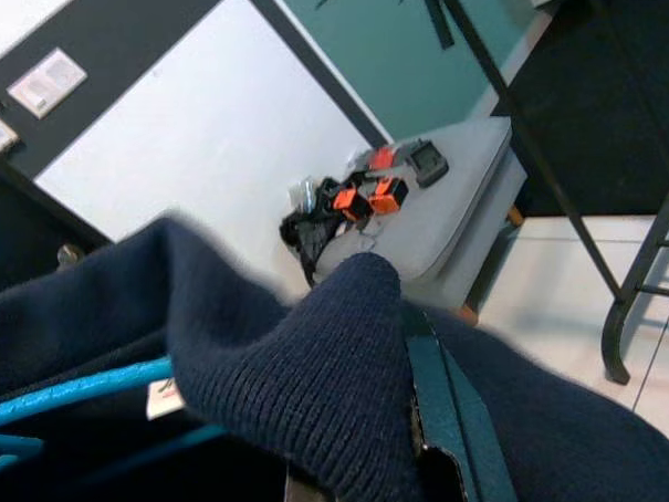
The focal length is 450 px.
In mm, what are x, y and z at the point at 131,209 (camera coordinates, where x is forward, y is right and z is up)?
(1149, -524, 106)

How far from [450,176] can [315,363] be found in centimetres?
106.8

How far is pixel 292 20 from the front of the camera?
133.4 cm

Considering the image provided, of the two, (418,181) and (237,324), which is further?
(418,181)

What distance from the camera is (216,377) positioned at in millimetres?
67

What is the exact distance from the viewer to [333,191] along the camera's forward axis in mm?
1285

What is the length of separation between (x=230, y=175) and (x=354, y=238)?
40.2 cm

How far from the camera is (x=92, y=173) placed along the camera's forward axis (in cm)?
110.0

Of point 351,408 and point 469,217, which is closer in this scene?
point 351,408

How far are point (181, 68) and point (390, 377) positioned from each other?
4.244 ft

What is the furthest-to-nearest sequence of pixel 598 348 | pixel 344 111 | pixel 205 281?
pixel 344 111
pixel 598 348
pixel 205 281

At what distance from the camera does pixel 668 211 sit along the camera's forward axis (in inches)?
34.04

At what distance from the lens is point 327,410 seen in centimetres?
6.0

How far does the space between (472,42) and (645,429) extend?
1.860 feet

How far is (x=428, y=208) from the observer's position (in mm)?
1046

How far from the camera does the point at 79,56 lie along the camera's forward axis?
1.08 meters

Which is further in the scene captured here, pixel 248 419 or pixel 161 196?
pixel 161 196

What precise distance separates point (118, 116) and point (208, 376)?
1.23 m

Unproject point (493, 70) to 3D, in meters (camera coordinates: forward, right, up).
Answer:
(0.587, 0.211, 0.240)

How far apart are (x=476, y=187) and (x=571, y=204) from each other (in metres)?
0.37

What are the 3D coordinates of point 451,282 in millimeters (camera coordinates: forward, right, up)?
(1049, 275, -74)

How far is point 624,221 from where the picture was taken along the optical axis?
105.6 cm

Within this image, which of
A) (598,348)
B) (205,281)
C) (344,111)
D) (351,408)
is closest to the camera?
(351,408)
